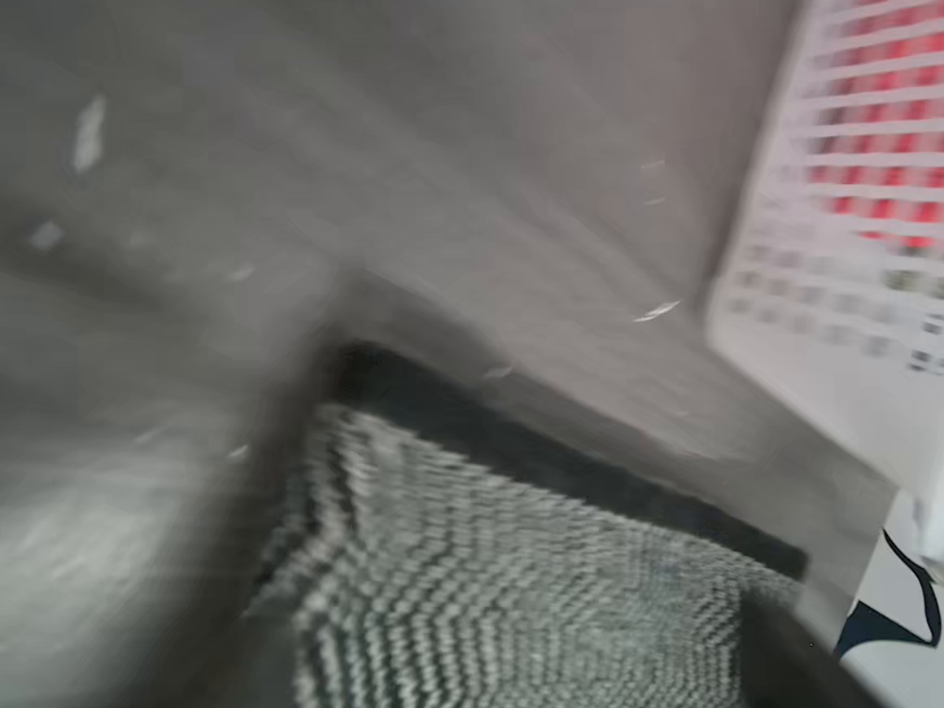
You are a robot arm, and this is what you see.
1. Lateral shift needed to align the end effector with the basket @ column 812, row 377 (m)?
0.112 m right
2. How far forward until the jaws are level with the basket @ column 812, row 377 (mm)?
Approx. 106 mm
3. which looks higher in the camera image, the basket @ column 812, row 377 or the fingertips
The basket @ column 812, row 377
